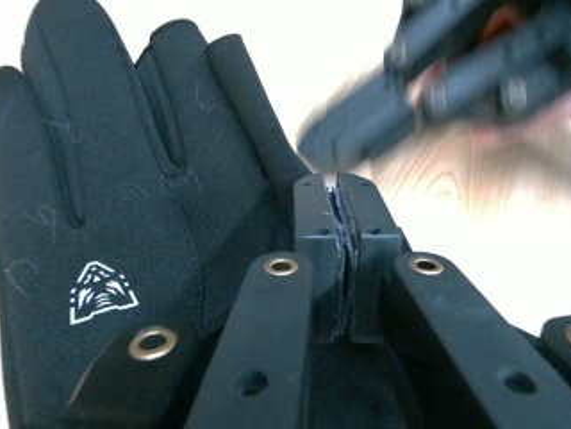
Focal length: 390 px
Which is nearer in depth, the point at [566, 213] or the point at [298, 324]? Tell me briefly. Going with the point at [298, 324].
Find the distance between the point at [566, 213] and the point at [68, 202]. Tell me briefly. Estimated: 0.246m.
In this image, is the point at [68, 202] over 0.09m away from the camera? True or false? true
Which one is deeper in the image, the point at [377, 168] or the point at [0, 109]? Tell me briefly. Probably the point at [377, 168].
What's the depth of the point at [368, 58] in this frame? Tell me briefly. About 0.222m.
